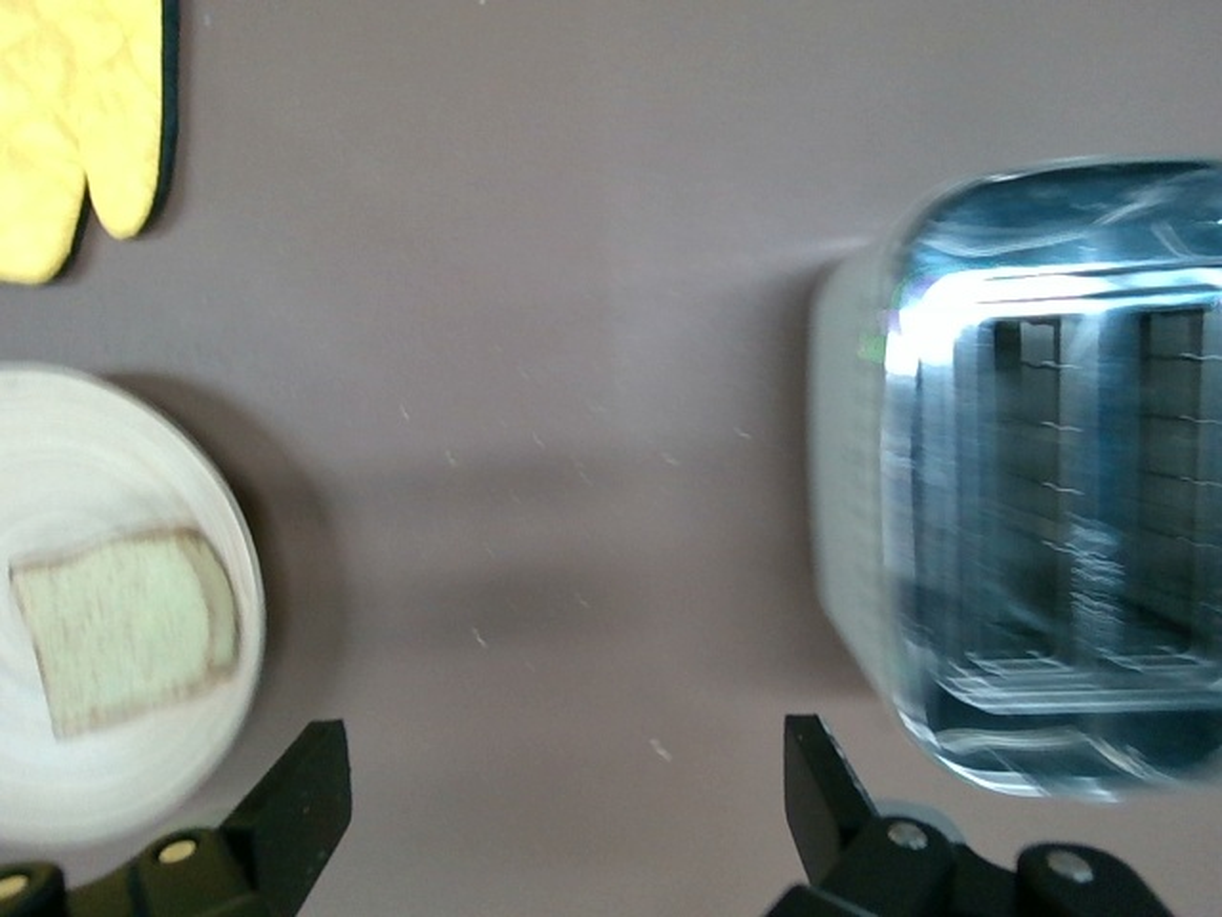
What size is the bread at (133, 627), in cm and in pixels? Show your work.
Physical span ~ 11.8 cm
Edge pixels: (107, 539), (158, 707)
Span in pixels = sqrt((158 - 107)**2 + (707 - 539)**2) = 176 px
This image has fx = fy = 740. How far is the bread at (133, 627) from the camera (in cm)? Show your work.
Distance = focal length * physical span / span in pixels = 740 * 11.8 / 176 = 49.6 cm
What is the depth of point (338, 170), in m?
0.461
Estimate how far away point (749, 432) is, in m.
0.461
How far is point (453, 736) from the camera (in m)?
0.499
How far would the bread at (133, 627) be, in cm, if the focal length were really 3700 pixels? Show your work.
Distance = focal length * physical span / span in pixels = 3700 * 11.8 / 176 = 248.1 cm
